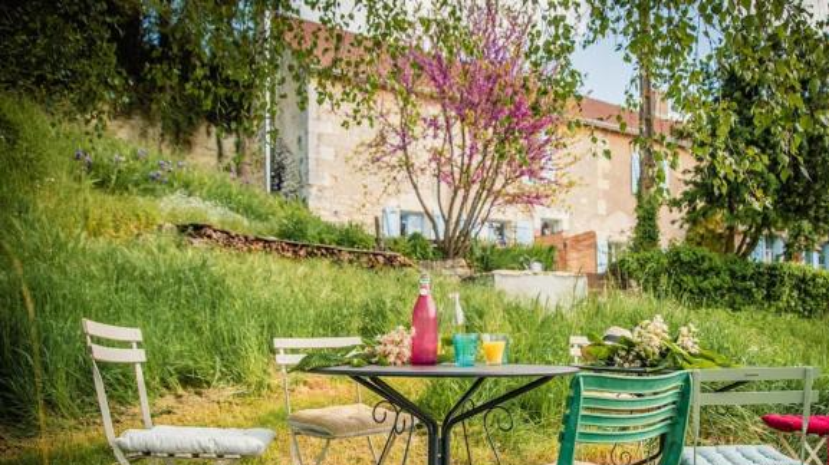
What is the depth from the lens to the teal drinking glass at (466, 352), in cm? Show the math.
Edges: (465, 333), (465, 367)
Real size parallel to the image plane: about 14.3 cm
Size in the image = 367 - 333 = 34 px
Focal length: about 690 px
Distance = focal length * real size / size in the image = 690 * 14.3 / 34 = 290.2 cm
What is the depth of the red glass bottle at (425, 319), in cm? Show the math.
Edges: (428, 275), (423, 365)
Real size parallel to the image plane: about 39.2 cm
Size in the image = sqrt((428 - 423)^2 + (365 - 275)^2) = 90 px
Distance = focal length * real size / size in the image = 690 * 39.2 / 90 = 300.5 cm
